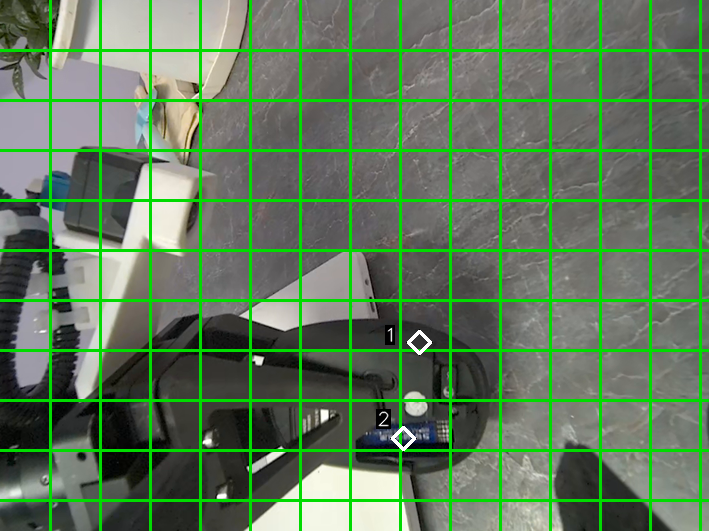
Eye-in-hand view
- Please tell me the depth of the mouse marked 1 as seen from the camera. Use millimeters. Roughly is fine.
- Approximately 176 millimetres.
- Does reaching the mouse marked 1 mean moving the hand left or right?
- Right.
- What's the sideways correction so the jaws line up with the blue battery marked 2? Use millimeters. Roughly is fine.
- Right by 9 millimetres.
